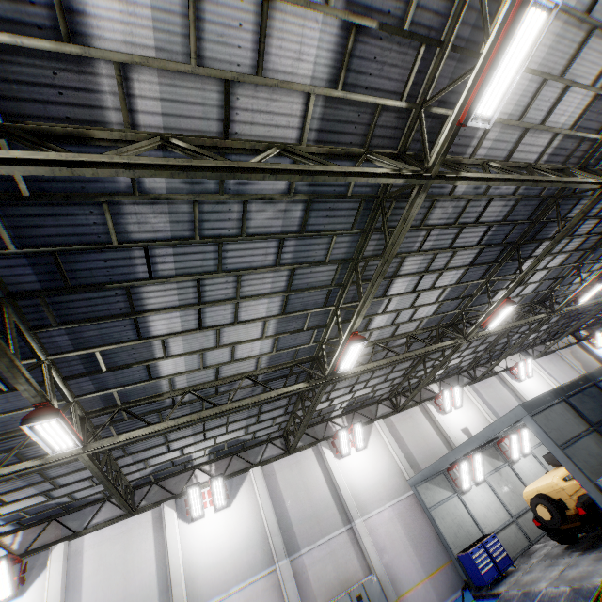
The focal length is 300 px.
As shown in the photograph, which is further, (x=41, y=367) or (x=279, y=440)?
(x=279, y=440)

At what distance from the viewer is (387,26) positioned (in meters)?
4.75

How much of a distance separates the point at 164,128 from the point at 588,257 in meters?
20.4

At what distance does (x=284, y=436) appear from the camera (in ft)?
55.1

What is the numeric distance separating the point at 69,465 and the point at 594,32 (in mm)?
18613

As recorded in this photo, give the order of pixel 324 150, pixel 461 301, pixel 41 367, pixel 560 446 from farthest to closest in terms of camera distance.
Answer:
pixel 461 301 > pixel 560 446 > pixel 41 367 > pixel 324 150

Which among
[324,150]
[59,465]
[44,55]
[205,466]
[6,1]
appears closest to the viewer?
[6,1]

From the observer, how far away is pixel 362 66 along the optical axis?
16.7 ft

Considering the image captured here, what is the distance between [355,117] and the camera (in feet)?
18.5

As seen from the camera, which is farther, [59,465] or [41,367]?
[59,465]

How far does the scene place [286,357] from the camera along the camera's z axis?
11.0 meters

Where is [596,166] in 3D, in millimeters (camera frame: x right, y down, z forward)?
(10020, -4540, 10195)

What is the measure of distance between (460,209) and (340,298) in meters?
4.40

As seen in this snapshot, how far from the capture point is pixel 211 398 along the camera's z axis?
10938 millimetres

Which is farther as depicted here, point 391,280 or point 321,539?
point 321,539

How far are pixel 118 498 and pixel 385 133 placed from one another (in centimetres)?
1444

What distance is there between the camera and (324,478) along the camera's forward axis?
51.6 feet

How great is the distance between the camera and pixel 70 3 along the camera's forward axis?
341cm

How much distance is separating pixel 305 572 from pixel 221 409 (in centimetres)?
934

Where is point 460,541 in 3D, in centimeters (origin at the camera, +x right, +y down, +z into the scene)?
(702, 1058, 1325)

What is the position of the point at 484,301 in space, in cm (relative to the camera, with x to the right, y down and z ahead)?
(906, 2, 1484)

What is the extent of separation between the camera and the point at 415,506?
1566 centimetres

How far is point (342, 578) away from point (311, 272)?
13785 mm
